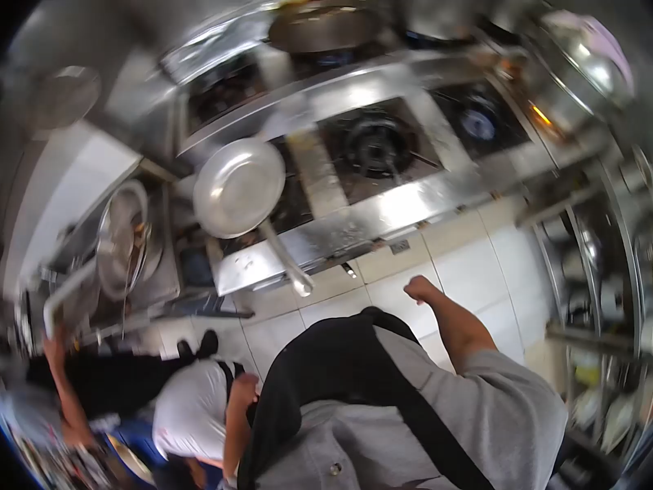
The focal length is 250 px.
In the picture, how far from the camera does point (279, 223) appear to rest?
70.2 centimetres

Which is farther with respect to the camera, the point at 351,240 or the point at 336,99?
the point at 336,99

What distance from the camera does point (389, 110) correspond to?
0.713 meters

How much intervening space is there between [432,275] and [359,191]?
2.949 ft

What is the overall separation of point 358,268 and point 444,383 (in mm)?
1195

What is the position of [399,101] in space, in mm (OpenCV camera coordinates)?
(241, -483, 720)

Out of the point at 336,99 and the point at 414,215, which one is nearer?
the point at 414,215

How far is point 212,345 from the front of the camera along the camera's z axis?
57.18 inches

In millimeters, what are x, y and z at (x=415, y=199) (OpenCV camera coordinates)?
(244, -127, 655)

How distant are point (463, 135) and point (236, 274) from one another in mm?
840

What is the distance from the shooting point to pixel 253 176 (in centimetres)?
73.8

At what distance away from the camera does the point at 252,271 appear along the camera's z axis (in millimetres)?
699

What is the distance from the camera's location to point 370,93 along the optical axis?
0.741 meters

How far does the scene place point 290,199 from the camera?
27.56 inches

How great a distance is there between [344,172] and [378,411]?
2.165ft

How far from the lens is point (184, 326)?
4.996ft

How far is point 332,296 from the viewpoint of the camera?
4.652ft

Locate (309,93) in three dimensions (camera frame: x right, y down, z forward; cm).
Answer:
(-6.7, -53.7, 77.5)

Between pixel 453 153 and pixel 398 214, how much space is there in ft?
0.853

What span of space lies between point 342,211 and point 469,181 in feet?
1.322
